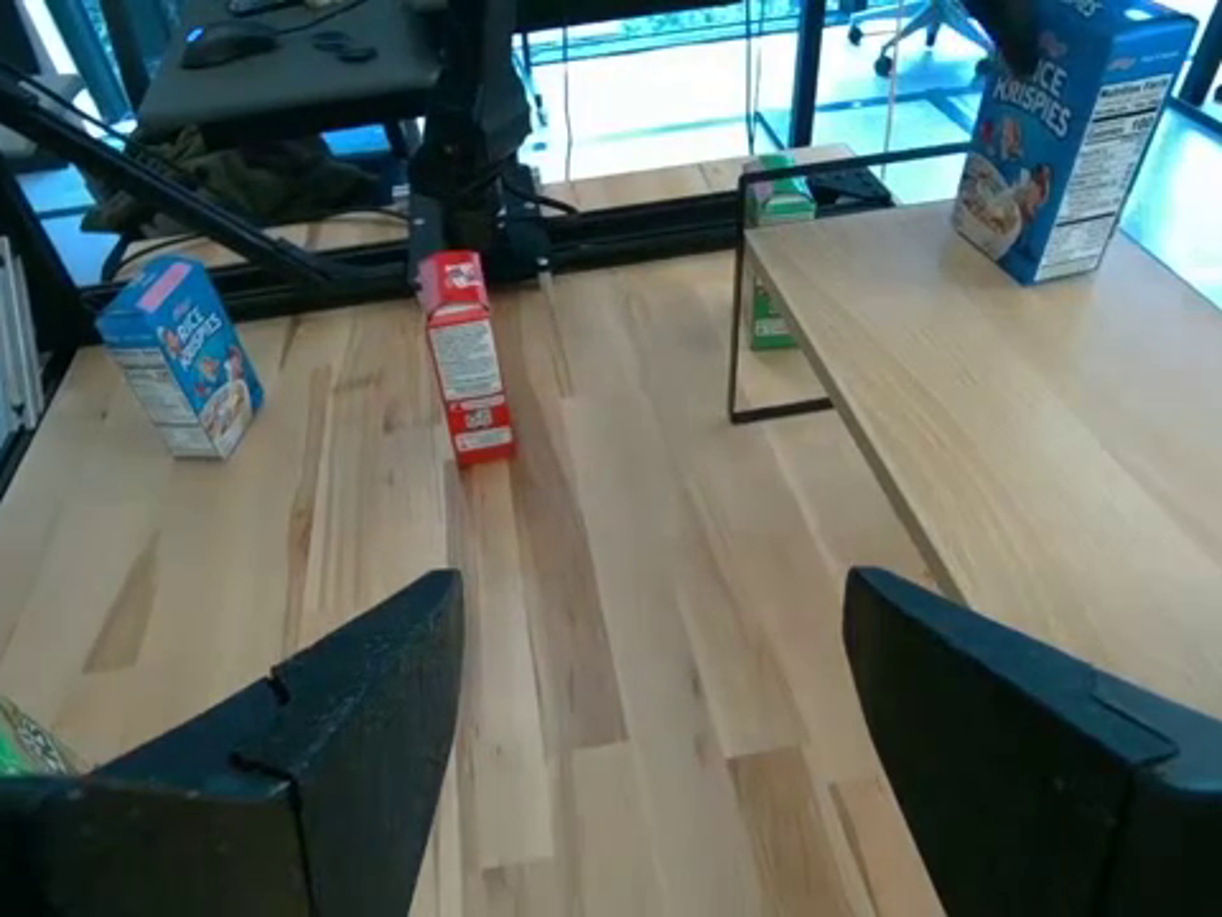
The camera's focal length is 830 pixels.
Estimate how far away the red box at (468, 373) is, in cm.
54.4
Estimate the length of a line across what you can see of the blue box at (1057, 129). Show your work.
True span ≈ 8.2 cm
Edges: (984, 100), (1139, 163)
Span in the image = √((1139 − 984)² + (163 − 100)²) = 167 px
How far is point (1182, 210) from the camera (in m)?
2.396
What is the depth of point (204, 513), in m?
0.561
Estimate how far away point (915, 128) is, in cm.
288.2
